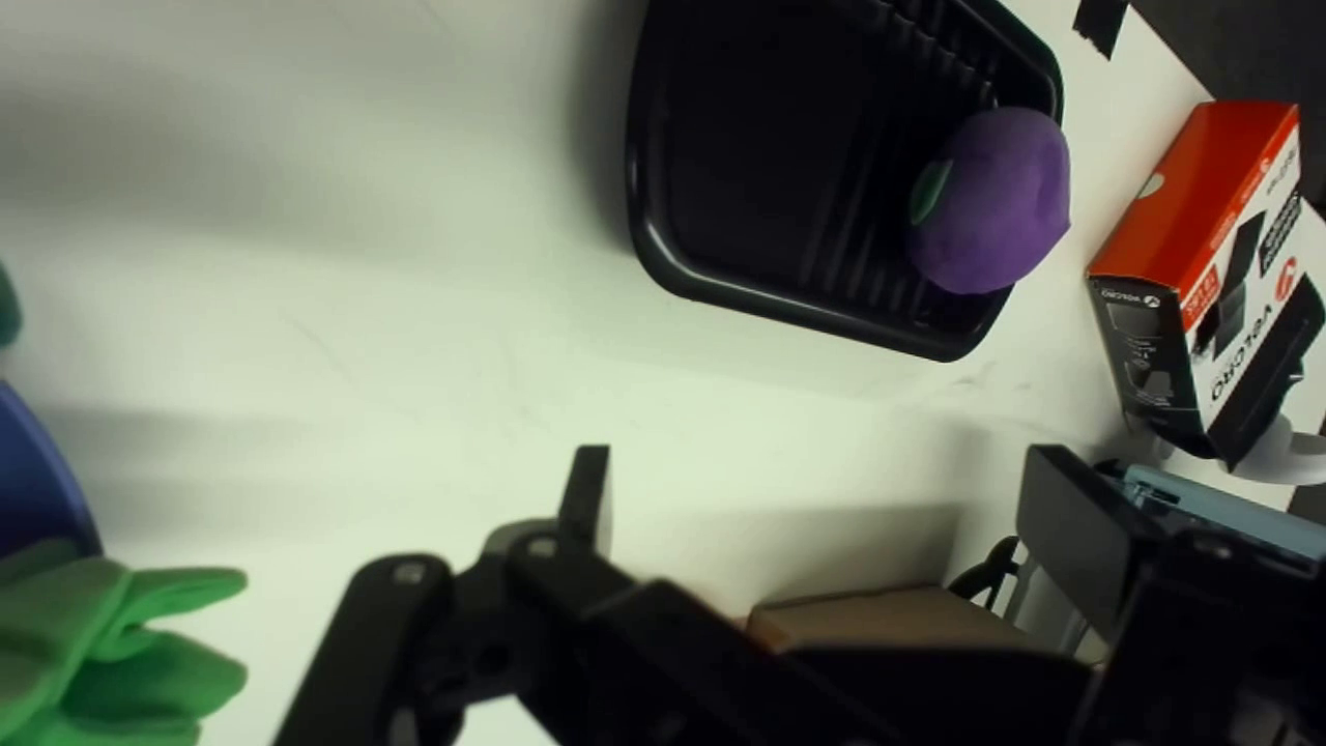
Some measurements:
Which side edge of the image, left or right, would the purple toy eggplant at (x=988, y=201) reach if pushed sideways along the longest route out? left
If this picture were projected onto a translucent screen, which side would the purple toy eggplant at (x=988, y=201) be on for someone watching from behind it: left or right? left
